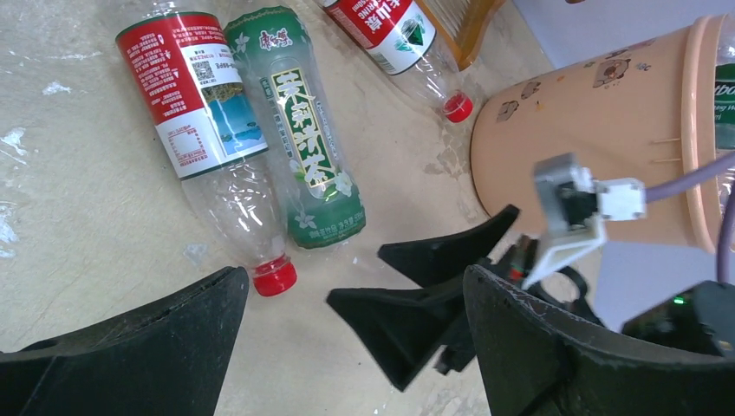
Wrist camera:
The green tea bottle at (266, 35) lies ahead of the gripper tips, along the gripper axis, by 178 mm.
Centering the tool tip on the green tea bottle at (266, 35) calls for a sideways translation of 65 mm to the left.
